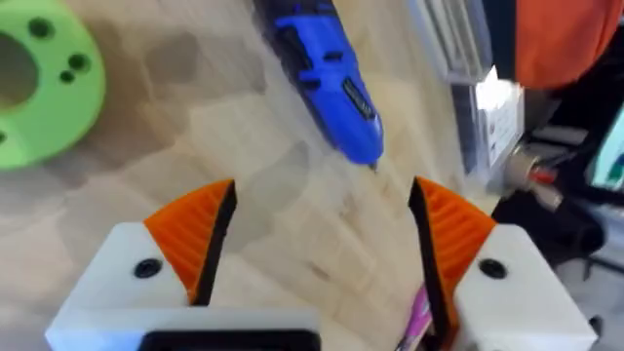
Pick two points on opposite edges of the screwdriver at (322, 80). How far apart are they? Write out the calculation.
Physical size: about 5.3 cm
Opposite edges: (298, 91), (357, 65)
Apparent size = sqrt((357 - 298)^2 + (91 - 65)^2) = 64 px
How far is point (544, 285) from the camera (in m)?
0.10
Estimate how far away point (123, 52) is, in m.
0.20
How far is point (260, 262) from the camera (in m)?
0.31
